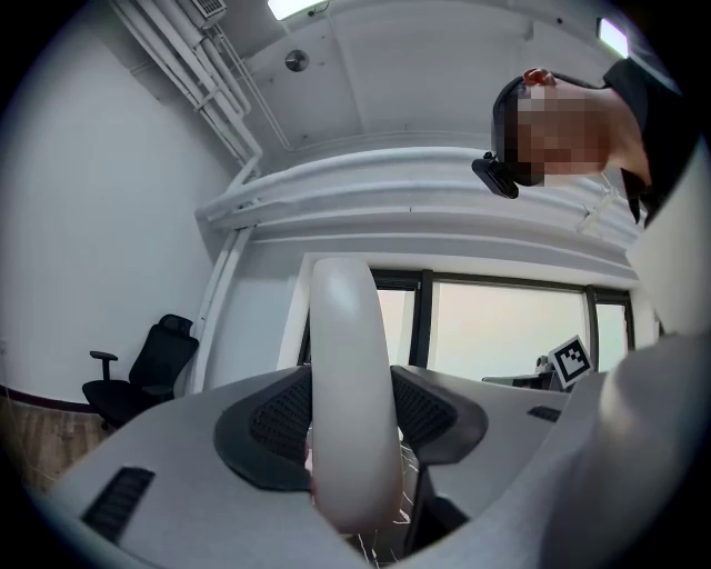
> Who's closer to the camera, the spot at column 428, row 179 or the spot at column 486, row 240?
The spot at column 428, row 179.
> At what distance from the camera does the spot at column 380, row 411 appear, in mm?
80 mm.
> How far away does the spot at column 472, row 243 sit from the point where this was shot, in mm?
959 mm.
> How far back from the spot at column 346, row 358 is the spot at column 388, row 226 along the optical axis, in mm?
1090 mm.
> Please report the distance between the lens and the spot at column 253, row 265. Give it in mm.
1489 mm.
